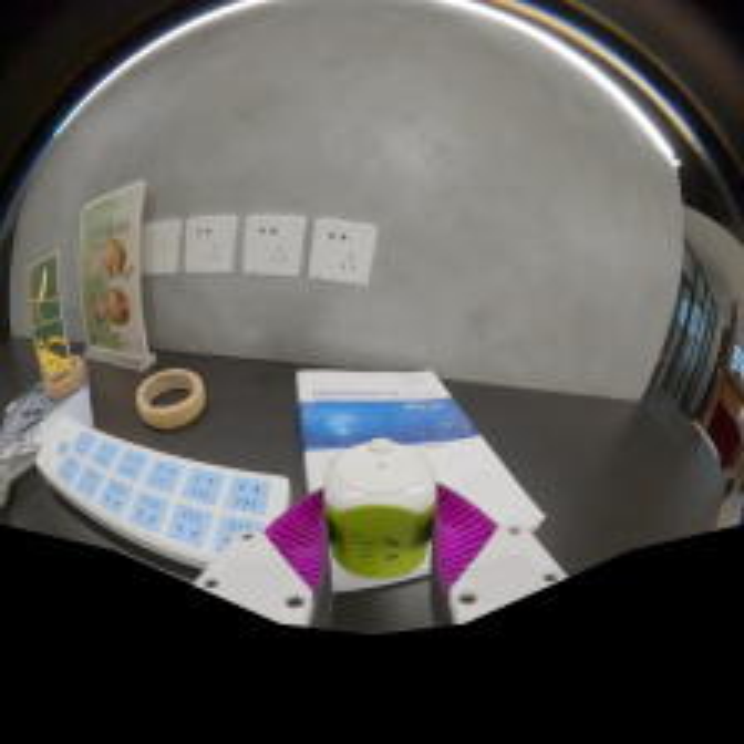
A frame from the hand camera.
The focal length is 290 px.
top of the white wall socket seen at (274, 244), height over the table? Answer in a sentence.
Its top is 222 millimetres up.
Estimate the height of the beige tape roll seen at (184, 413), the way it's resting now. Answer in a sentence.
Its top is 25 millimetres up.
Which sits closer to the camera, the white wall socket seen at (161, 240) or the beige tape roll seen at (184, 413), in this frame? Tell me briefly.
the beige tape roll
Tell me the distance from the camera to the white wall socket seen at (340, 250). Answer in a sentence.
That's 381 millimetres.
